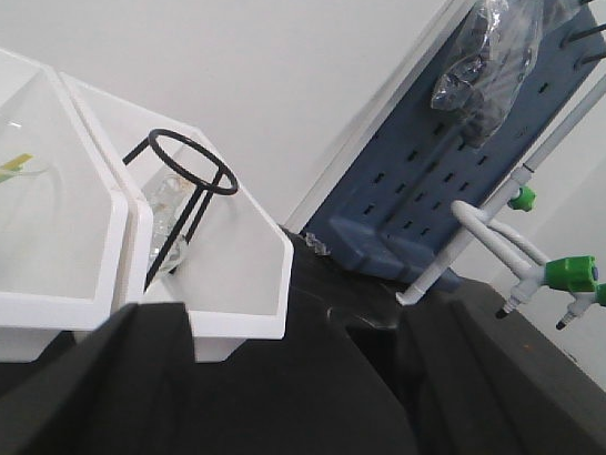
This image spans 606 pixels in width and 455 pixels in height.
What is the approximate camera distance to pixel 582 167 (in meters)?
1.32

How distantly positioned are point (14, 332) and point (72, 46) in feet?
0.97

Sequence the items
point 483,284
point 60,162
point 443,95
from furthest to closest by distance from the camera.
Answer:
1. point 483,284
2. point 443,95
3. point 60,162

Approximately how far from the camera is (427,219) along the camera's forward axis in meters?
1.02

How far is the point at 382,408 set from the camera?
575mm

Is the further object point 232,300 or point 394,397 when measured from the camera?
point 394,397

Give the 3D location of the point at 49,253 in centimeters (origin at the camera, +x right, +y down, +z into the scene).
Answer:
(-15.4, 1.6, 33.3)

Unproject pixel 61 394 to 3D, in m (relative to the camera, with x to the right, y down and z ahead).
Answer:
(-0.033, 0.023, 0.076)

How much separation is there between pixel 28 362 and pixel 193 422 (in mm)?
119

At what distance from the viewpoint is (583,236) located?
4.434 feet

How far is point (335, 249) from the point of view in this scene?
81.1cm

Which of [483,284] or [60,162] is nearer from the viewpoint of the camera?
[60,162]

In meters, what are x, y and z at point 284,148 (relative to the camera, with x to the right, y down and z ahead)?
(-0.025, -0.108, 0.736)

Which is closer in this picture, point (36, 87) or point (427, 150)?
point (36, 87)

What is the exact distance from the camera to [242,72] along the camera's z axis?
2.026 feet

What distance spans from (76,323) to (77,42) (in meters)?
0.30

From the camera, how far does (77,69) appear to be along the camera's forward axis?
51.0cm

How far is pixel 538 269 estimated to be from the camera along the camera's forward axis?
26.52 inches

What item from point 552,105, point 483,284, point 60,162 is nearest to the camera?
point 60,162

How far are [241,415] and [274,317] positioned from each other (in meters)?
0.08

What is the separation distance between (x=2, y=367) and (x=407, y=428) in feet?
1.30

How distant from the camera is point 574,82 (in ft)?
3.22

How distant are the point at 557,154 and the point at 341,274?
27.51 inches
